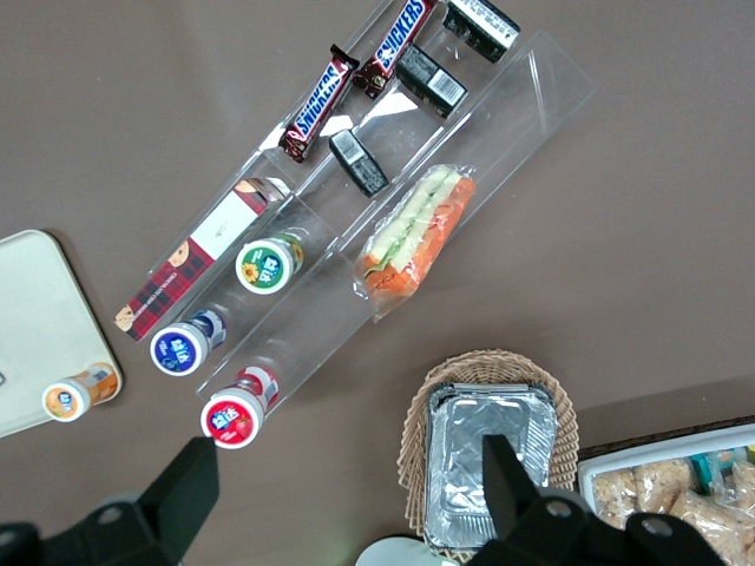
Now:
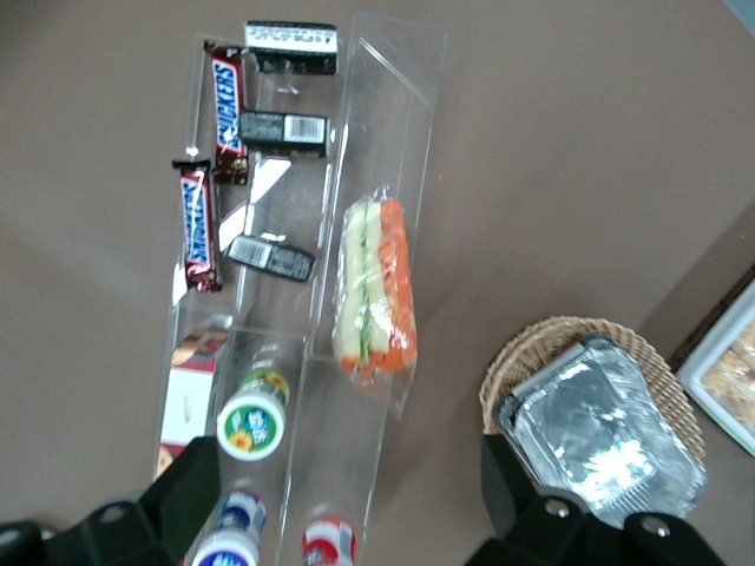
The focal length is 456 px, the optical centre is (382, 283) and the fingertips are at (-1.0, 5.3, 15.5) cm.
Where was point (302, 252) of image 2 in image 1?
[382, 174]
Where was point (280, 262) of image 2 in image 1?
[362, 168]
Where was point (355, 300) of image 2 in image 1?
[400, 226]
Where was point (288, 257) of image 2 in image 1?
[370, 169]
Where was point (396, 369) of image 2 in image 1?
[395, 292]
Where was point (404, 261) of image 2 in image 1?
[450, 226]
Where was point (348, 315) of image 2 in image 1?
[389, 231]
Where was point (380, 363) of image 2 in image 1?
[386, 280]
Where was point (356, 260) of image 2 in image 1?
[419, 202]
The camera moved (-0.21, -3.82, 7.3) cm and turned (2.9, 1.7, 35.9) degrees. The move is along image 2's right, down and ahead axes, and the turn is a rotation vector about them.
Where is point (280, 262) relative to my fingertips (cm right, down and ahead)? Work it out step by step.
In image 1: (362, 168)
Lens distortion: small
Without the rotation = (362, 168) rotated by (-2.9, -1.7, -35.9) degrees = (293, 228)
Shift in y = 228 − 262 = -34 px
Pixels from centre = 228 − 283 = -55 px
Depth = (focal length × move down − pixels from centre × move ahead) ÷ shift = (456 × (-3.82) − (-55) × 7.3) ÷ (-34) = (-1741.92 − (-401.5)) ÷ (-34) = -1340.42 ÷ (-34) = 39.4 cm
Right of the camera = (x − centre x) × depth ÷ focal length = (280 − 382) × 39.4 ÷ 456 = -8.8 cm
Down from the camera = (y − centre y) × depth ÷ focal length = (262 − 283) × 39.4 ÷ 456 = -1.8 cm
Offset = (right, down, depth) − fingertips = (-8.8, -1.8, 39.4) − (-1.0, 5.3, 15.5) = (-7.8, -7.1, 23.9) cm
Is that point where the fingertips would close? no
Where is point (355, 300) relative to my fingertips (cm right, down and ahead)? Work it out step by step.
In image 1: (400, 226)
Lens distortion: small
Without the rotation = (400, 226) rotated by (-2.9, -1.7, -35.9) degrees = (358, 252)
Shift in y = 252 − 300 = -48 px
Pixels from centre = 252 − 283 = -31 px
Depth = (focal length × move down − pixels from centre × move ahead) ÷ shift = (456 × (-3.82) − (-31) × 7.3) ÷ (-48) = (-1741.92 − (-226.3)) ÷ (-48) = -1515.62 ÷ (-48) = 31.6 cm
Right of the camera = (x − centre x) × depth ÷ focal length = (355 − 382) × 31.6 ÷ 456 = -1.9 cm
Down from the camera = (y − centre y) × depth ÷ focal length = (300 − 283) × 31.6 ÷ 456 = 1.2 cm
Offset = (right, down, depth) − fingertips = (-1.9, 1.2, 31.6) − (-1.0, 5.3, 15.5) = (-0.9, -4.1, 16.1) cm
Is that point where the fingertips would close? no
